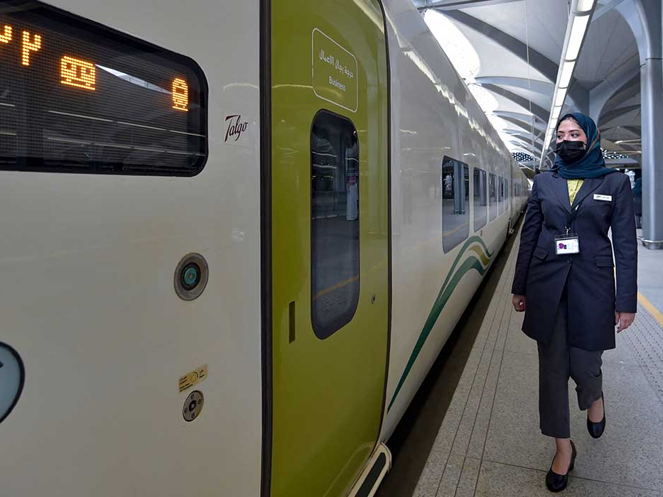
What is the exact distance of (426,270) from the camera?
2.91m

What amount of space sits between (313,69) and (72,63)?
85 cm

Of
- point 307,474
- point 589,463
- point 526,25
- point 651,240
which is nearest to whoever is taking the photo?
point 307,474

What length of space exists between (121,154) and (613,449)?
2.96 metres

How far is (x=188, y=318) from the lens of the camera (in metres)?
1.07

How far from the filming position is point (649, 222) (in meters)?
10.5

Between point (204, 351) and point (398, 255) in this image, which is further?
point (398, 255)

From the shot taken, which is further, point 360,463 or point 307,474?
point 360,463

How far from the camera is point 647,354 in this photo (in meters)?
4.10

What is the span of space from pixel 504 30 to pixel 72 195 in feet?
72.3

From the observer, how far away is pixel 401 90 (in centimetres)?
245

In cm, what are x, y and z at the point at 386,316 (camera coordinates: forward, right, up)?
(222, 25, -31)

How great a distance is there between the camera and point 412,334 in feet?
8.75

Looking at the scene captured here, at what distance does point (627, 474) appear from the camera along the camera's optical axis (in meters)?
2.47

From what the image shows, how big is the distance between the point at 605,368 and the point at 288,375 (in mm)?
3380

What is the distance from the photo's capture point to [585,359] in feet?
7.53

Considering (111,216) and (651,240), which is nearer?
(111,216)

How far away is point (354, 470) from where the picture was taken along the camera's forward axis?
6.76 ft

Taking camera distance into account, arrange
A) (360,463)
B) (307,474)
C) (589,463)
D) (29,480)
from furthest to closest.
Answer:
(589,463) → (360,463) → (307,474) → (29,480)

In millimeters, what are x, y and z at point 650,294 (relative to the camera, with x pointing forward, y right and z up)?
(6326, 4235, -608)

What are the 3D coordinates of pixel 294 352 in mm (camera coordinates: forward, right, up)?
(1467, -109, -311)

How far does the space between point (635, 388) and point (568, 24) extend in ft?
19.3

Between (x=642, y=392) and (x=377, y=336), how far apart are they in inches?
95.1
